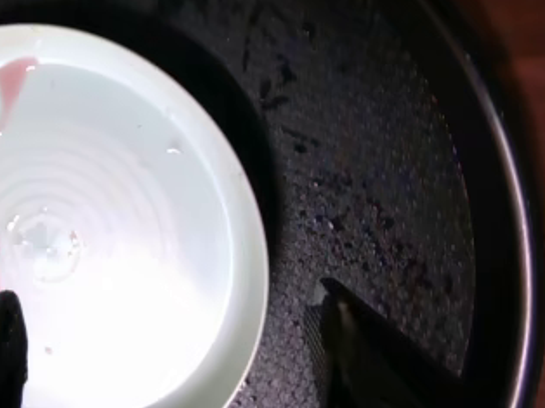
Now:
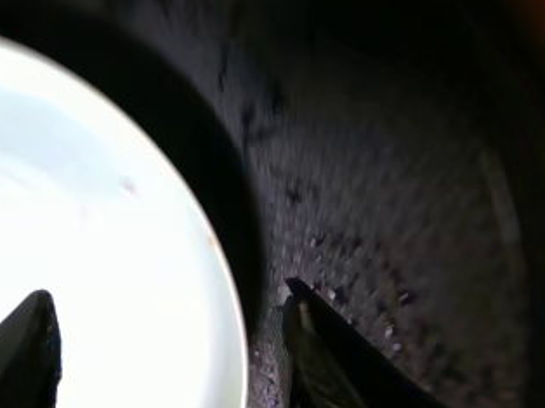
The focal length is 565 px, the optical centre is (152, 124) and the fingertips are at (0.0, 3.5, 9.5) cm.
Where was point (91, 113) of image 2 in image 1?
[150, 86]
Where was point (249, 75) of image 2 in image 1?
[265, 57]
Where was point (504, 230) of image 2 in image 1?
[453, 168]
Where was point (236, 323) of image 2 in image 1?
[259, 246]
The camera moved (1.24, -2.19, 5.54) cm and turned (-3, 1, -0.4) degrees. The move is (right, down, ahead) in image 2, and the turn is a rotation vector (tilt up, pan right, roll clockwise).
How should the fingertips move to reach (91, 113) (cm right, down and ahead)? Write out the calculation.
Match in image 1: (150, 86)
Lens distortion: small
With the camera's turn undone = (150, 86) rotated by (3, -1, 0.4) degrees = (140, 56)
Shift in y = 56 - 113 = -57 px
Pixels from centre = 56 - 124 = -68 px
Depth = (focal length × move down - pixels from centre × move ahead) / shift = (565 × (-2.19) - (-68) × 5.54) / (-57) = (-1237.35 - (-376.72)) / (-57) = -860.63 / (-57) = 15.1 cm
Right of the camera = (x - centre x) × depth / focal length = (91 - 152) × 15.1 / 565 = -1.6 cm
Down from the camera = (y - centre y) × depth / focal length = (113 - 124) × 15.1 / 565 = -0.3 cm
Offset = (right, down, depth) - fingertips = (-1.6, -0.3, 15.1) - (0.0, 3.5, 9.5) = (-1.6, -3.8, 5.6) cm
Would the fingertips close on that exact spot? no
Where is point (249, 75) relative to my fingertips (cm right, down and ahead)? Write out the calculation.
Match in image 1: (265, 57)
Lens distortion: small
With the camera's turn undone = (265, 57) rotated by (3, -1, 0.4) degrees = (256, 28)
Shift in y = 28 - 75 = -47 px
Pixels from centre = 28 - 124 = -96 px
Depth = (focal length × move down - pixels from centre × move ahead) / shift = (565 × (-2.19) - (-96) × 5.54) / (-47) = (-1237.35 - (-531.84)) / (-47) = -705.51 / (-47) = 15.0 cm
Right of the camera = (x - centre x) × depth / focal length = (249 - 152) × 15.0 / 565 = 2.6 cm
Down from the camera = (y - centre y) × depth / focal length = (75 - 124) × 15.0 / 565 = -1.3 cm
Offset = (right, down, depth) - fingertips = (2.6, -1.3, 15.0) - (0.0, 3.5, 9.5) = (2.6, -4.8, 5.5) cm
Would the fingertips close on that exact spot? no
